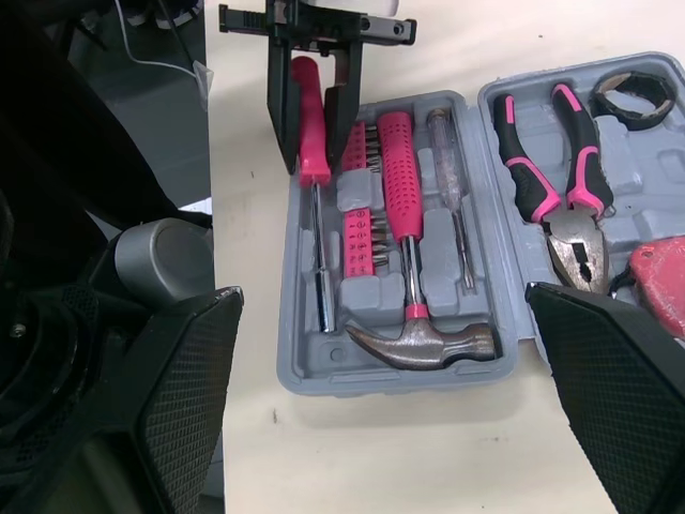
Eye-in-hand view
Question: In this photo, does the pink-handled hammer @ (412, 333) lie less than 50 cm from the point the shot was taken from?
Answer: yes

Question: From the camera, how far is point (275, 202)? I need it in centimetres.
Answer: roughly 31.1 cm

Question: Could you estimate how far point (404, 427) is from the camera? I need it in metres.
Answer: roughly 0.216 m

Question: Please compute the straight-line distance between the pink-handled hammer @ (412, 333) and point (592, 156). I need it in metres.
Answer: roughly 0.149 m

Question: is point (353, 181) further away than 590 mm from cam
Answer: no

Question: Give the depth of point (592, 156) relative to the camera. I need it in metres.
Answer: roughly 0.244 m

